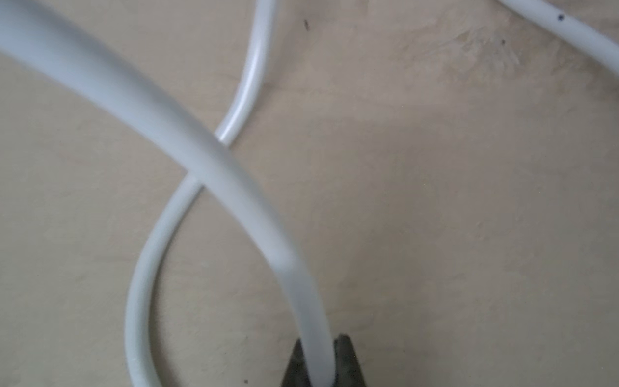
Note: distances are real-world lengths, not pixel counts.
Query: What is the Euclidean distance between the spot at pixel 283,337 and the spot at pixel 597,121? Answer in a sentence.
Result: Between the spot at pixel 283,337 and the spot at pixel 597,121, the distance is 5.5 in.
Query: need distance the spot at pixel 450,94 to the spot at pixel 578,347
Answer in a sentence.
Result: Between the spot at pixel 450,94 and the spot at pixel 578,347, the distance is 3.7 in.
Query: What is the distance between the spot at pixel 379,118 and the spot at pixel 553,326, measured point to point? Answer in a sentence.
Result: The segment joining the spot at pixel 379,118 and the spot at pixel 553,326 has a length of 3.6 in.
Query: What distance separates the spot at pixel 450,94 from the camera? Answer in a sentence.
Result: In this image, the depth of the spot at pixel 450,94 is roughly 5.0 in.
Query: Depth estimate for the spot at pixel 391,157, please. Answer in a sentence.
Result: The camera sees the spot at pixel 391,157 at a depth of 4.9 in.
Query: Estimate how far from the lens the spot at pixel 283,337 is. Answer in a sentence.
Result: The range from the camera to the spot at pixel 283,337 is 4.8 in.
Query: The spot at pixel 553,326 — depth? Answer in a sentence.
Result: The spot at pixel 553,326 is at a depth of 4.5 in.
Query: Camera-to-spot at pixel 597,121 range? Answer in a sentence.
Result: Looking through the camera, the spot at pixel 597,121 is about 4.8 in away.
